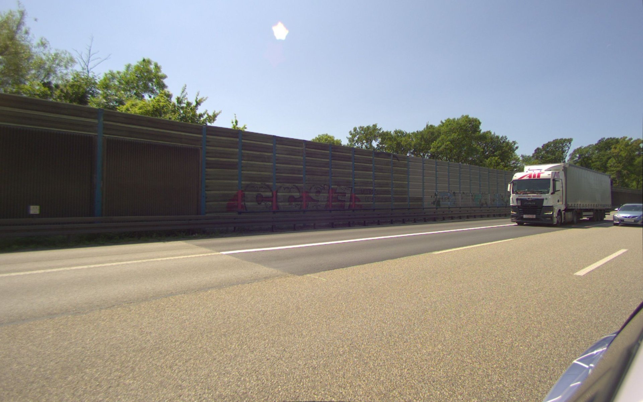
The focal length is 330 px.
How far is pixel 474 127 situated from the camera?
7299 centimetres

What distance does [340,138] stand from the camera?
7312 centimetres

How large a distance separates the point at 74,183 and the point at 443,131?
214 ft

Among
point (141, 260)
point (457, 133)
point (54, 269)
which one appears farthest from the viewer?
point (457, 133)

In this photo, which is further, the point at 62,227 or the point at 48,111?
the point at 48,111

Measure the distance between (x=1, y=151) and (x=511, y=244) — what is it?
17328 mm

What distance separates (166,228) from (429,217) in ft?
67.0

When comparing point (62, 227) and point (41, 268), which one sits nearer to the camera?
point (41, 268)

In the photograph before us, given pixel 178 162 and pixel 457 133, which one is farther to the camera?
pixel 457 133

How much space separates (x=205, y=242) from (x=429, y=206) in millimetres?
19846

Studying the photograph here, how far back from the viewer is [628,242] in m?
12.0

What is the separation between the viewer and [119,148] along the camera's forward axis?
13.1 metres

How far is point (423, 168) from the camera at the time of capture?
26651mm

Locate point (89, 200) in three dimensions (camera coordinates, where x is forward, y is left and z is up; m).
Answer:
(12.35, 8.44, -0.12)

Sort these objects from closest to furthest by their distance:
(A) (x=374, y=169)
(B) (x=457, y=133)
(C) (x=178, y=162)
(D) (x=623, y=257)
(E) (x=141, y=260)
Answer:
(E) (x=141, y=260)
(D) (x=623, y=257)
(C) (x=178, y=162)
(A) (x=374, y=169)
(B) (x=457, y=133)

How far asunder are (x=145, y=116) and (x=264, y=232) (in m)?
6.94

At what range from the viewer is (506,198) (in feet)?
120

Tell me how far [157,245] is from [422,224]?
16261mm

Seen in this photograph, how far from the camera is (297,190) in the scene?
734 inches

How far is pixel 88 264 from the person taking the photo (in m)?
7.60

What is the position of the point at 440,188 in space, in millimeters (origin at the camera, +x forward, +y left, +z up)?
(28224, -10441, 690)

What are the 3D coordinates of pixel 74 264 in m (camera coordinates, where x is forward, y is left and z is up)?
(7.61, 5.56, -1.49)

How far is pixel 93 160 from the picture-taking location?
41.0 feet
